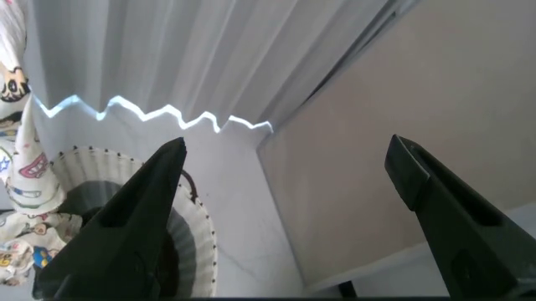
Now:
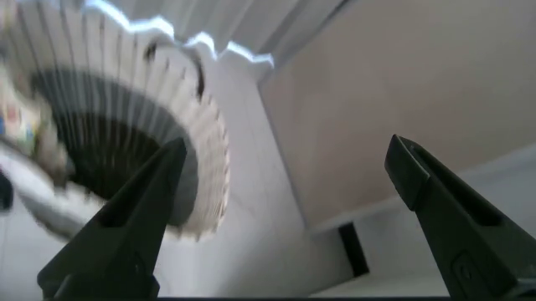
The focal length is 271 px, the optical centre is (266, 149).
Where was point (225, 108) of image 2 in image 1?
[227, 177]
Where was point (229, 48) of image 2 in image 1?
[230, 119]
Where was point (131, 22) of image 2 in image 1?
[145, 114]
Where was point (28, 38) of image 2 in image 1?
[67, 169]
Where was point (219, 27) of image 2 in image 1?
[221, 105]
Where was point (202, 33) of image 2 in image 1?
[205, 112]
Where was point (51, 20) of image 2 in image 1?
[83, 154]
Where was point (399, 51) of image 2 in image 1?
[371, 128]
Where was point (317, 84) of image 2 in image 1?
[307, 153]
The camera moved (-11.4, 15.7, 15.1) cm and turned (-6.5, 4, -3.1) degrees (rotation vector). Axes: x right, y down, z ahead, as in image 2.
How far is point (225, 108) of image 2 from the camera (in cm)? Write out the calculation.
In image 1: (227, 177)
Lens distortion: small
Without the rotation = (227, 177) rotated by (6.5, -4, 3.1) degrees = (207, 144)
Parallax in y = 144 - 108 = 36 px
Pixels from centre = 144 - 149 = -5 px
Depth = (focal length · move down - pixels from centre · move ahead) / parallax = (271 · 15.7 - (-5) · 15.1) / 36 = (4254.7 - (-75.5)) / 36 = 4330.2 / 36 = 120.3 cm
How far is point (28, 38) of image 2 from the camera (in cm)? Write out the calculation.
In image 1: (67, 169)
Lens distortion: small
Without the rotation = (67, 169) rotated by (6.5, -4, 3.1) degrees = (36, 127)
Parallax in y = 127 - 38 = 89 px
Pixels from centre = 127 - 149 = -22 px
Depth = (focal length · move down - pixels from centre · move ahead) / parallax = (271 · 15.7 - (-22) · 15.1) / 89 = (4254.7 - (-332.2)) / 89 = 4586.9 / 89 = 51.5 cm
